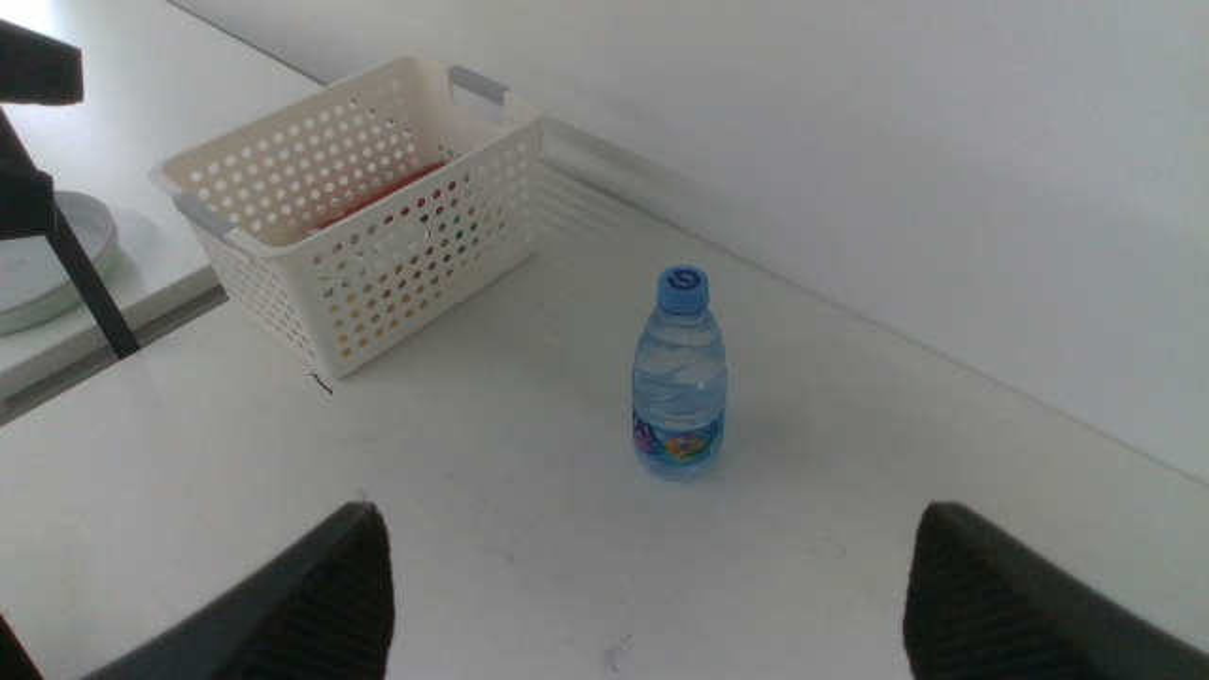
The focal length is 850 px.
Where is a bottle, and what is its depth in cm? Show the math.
Pixel: (677, 378)
Edges: (631, 373), (726, 373)
Apparent size = 726 - 631 = 95 px
Real size ~ 6.0 cm
Depth = focal length * real size / apparent size = 850 * 6.0 / 95 = 53.7 cm
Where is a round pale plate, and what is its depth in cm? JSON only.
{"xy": [40, 293], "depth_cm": 71.0}
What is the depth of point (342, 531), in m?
0.104
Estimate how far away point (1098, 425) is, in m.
0.627
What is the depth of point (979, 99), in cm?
55.3
